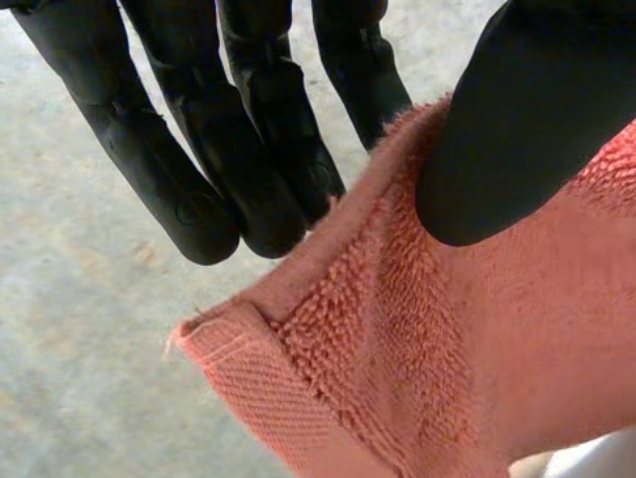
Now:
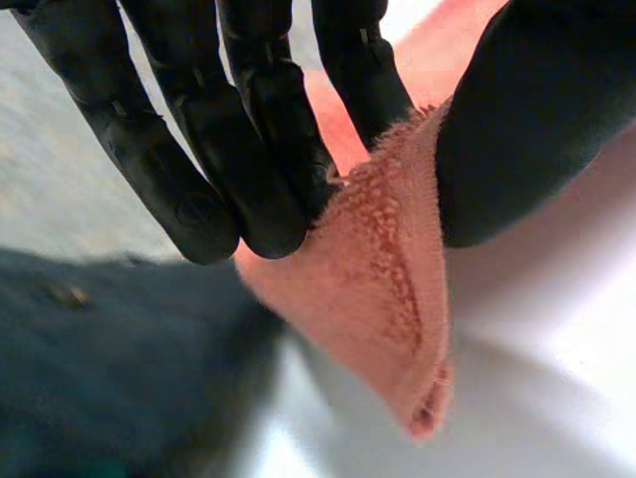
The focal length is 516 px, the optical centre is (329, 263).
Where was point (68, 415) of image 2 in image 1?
out of view
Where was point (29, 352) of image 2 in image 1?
out of view
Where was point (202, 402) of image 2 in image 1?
out of view
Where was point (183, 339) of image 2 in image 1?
out of view
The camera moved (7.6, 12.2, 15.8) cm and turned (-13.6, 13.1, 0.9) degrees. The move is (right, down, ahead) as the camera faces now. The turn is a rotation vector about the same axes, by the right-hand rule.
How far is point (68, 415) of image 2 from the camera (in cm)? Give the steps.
Match in image 1: out of view, so can't triangulate
Depth ≈ 15.7 cm
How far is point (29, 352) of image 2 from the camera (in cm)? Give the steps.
Match in image 1: out of view, so can't triangulate
Depth ≈ 17.2 cm
